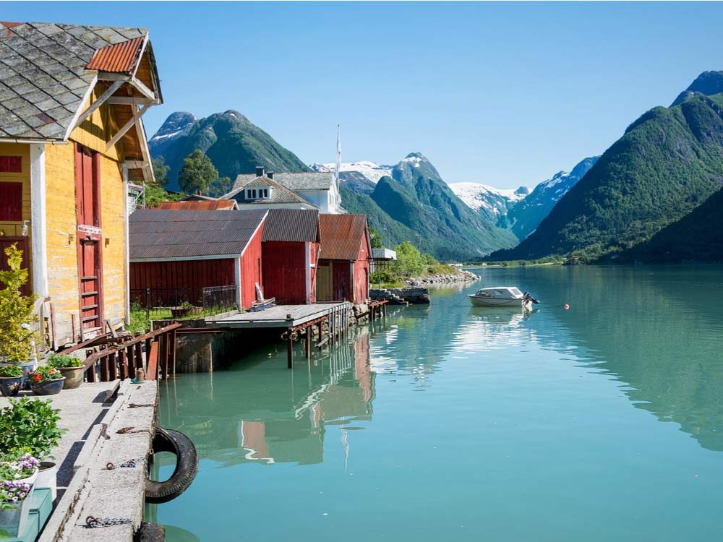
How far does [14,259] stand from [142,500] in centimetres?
753

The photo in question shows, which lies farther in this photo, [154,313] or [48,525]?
[154,313]

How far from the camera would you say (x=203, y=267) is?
1230 inches

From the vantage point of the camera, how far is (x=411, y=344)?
3562cm

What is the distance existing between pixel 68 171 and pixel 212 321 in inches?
363

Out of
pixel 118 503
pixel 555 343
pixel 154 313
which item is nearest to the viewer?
pixel 118 503

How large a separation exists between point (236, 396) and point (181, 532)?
11.1m

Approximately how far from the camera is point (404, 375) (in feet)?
84.1

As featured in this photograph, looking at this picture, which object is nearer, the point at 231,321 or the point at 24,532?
the point at 24,532

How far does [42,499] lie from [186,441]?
5.96 meters

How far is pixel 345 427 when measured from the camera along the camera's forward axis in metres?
17.6

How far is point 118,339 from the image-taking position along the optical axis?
1891 centimetres

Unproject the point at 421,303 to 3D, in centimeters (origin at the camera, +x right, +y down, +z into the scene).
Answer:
(565, 312, 6397)

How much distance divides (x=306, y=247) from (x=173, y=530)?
26.9m

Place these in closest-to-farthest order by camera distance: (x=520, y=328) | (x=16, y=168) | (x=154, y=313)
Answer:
(x=16, y=168)
(x=154, y=313)
(x=520, y=328)

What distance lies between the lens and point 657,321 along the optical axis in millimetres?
42219

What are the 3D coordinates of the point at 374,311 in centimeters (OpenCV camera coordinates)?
(99, 298, 5019)

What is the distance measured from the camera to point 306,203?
63906 millimetres

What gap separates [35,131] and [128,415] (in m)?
7.15

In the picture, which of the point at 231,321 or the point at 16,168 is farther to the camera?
the point at 231,321

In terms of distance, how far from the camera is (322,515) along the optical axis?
11.5m

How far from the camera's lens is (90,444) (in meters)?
8.60

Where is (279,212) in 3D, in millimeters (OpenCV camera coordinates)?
(-4741, -3404, 39000)
